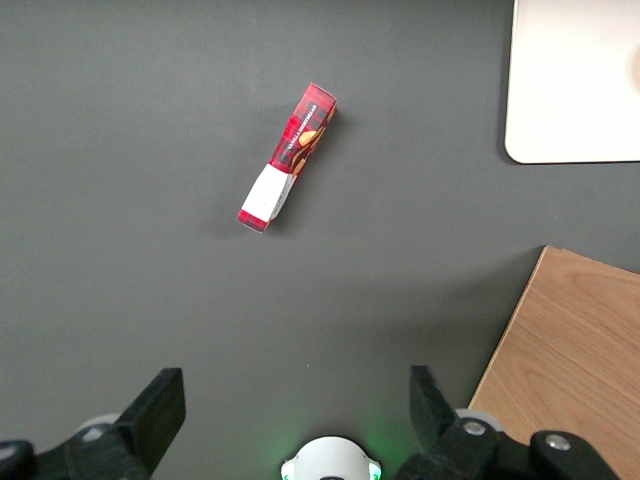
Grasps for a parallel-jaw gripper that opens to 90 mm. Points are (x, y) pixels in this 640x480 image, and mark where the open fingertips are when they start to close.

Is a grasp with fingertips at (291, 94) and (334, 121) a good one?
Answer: No

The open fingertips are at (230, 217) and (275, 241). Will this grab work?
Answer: No

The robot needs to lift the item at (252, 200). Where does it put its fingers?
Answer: [[262, 146], [303, 183]]

